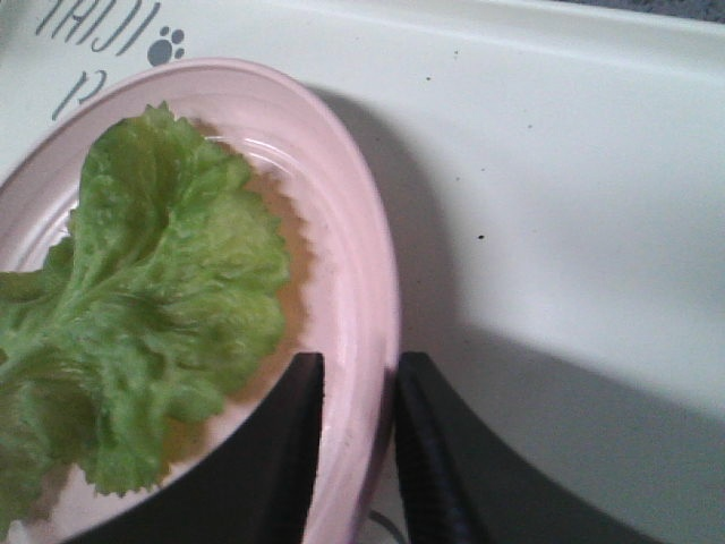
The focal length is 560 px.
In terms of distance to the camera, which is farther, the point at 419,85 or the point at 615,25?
the point at 419,85

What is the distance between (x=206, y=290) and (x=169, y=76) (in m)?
0.080

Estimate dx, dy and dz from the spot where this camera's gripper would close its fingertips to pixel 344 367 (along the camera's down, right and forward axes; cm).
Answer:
(0.2, -0.5, 3.5)

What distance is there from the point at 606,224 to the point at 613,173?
0.048ft

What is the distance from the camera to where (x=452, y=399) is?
0.105m

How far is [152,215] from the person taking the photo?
0.186m

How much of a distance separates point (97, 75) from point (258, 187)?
131 mm

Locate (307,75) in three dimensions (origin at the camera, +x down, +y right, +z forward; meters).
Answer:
(-0.066, -0.020, 0.207)

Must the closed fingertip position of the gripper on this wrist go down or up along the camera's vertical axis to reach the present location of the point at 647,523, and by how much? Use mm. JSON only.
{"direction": "down", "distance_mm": 28}

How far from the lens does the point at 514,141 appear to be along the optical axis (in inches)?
6.72

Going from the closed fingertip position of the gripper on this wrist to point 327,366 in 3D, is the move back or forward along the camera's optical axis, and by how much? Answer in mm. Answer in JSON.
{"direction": "forward", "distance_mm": 38}

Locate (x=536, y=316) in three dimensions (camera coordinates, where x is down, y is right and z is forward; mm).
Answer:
(17, 48, 155)

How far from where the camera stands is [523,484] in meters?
0.071

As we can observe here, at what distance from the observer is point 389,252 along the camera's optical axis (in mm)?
142

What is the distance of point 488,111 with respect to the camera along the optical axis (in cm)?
17.7

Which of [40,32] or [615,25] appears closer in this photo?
[615,25]

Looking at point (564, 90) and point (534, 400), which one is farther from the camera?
point (564, 90)

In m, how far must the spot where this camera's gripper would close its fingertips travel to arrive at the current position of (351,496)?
0.029

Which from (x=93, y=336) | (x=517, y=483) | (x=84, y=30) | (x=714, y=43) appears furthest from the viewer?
(x=84, y=30)

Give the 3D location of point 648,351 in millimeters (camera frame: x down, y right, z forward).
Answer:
(25, 71, 141)

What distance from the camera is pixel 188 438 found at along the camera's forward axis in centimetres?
17.3

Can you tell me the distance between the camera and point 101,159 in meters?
0.186

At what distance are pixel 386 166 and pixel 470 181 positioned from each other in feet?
0.093

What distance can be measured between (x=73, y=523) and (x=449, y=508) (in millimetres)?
159

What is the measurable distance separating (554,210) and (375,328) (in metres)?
0.062

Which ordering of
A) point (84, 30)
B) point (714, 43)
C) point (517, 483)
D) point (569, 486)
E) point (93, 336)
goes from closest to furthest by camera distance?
point (517, 483) → point (569, 486) → point (714, 43) → point (93, 336) → point (84, 30)

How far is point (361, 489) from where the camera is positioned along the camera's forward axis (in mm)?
129
